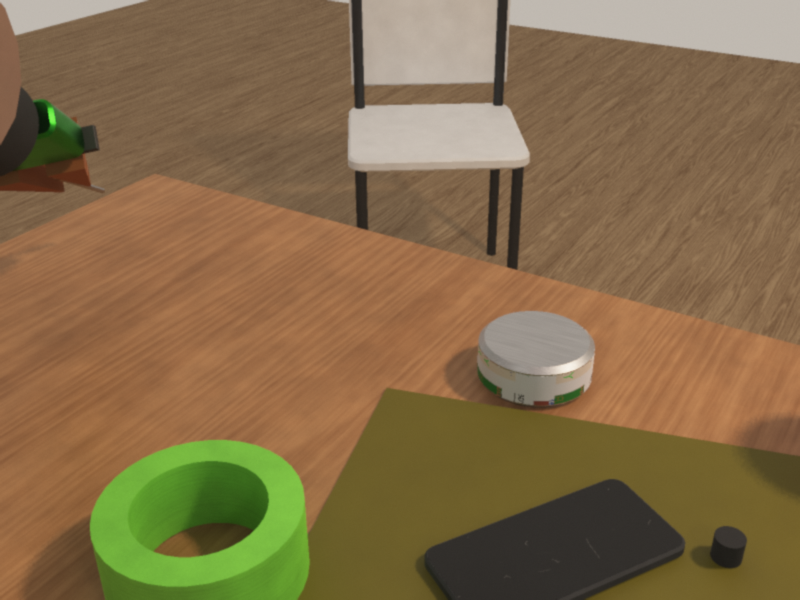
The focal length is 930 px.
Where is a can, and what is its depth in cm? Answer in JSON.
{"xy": [535, 359], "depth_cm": 65.8}
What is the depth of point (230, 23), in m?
5.304
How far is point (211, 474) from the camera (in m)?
0.546
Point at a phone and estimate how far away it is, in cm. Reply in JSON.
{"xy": [557, 548], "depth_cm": 53.3}
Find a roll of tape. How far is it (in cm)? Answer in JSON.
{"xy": [197, 499], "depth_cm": 55.4}
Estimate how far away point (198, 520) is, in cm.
56.2
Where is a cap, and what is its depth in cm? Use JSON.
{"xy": [728, 547], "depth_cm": 52.3}
